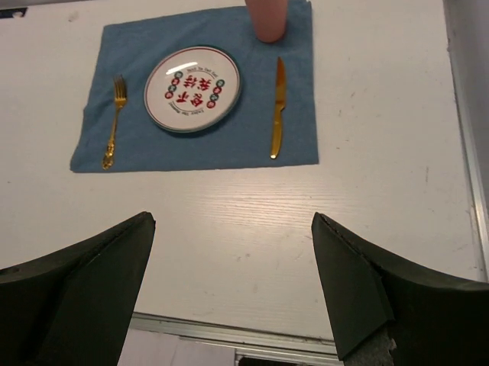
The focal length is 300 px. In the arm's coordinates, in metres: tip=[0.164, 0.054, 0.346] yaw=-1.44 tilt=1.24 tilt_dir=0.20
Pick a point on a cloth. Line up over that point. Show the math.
Cloth: at (237, 142)
Spot straight below the gripper: (282, 270)
Error right in the image ≈ -0.074 m
Error up in the image ≈ 0.224 m
Image right, in the arm's axes = (cos(yaw), sin(yaw)) = (cos(-1.44), sin(-1.44)) = (0.130, -0.991)
Image up, in the arm's axes = (-sin(yaw), cos(yaw)) = (0.991, 0.130)
Move = error right × image right + error up × image up = -0.074 × (0.130, -0.991) + 0.224 × (0.991, 0.130) = (0.212, 0.102) m
New position = tip + move = (0.164, 0.054) + (0.212, 0.102) = (0.376, 0.156) m
Length of the move = √(0.212² + 0.102²) = 0.235 m
Lined up already (within 0.02 m)? 0.235 ≥ 0.02, so no
